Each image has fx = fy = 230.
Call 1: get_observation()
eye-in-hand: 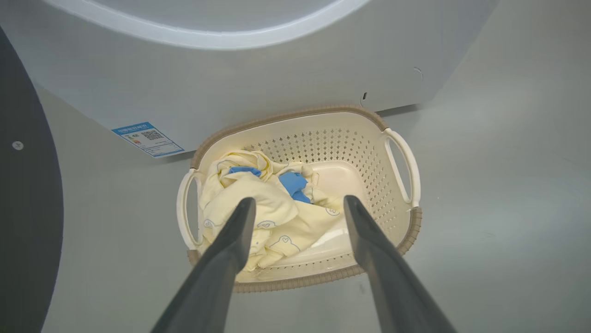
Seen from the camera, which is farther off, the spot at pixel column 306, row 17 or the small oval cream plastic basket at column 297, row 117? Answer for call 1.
small oval cream plastic basket at column 297, row 117
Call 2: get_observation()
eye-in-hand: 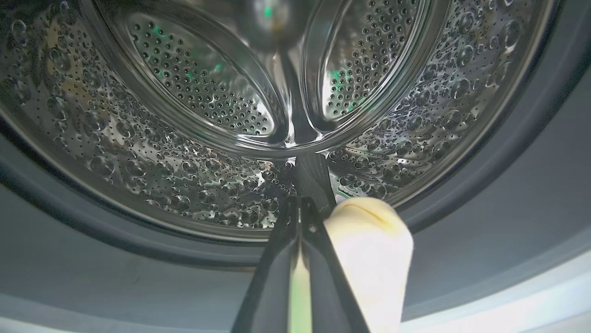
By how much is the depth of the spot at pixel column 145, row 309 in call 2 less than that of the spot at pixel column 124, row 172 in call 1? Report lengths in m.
0.353
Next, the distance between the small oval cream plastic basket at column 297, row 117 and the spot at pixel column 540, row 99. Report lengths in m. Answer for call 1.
0.564
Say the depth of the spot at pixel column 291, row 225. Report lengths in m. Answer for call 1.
0.358
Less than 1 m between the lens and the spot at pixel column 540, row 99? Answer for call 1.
Yep.
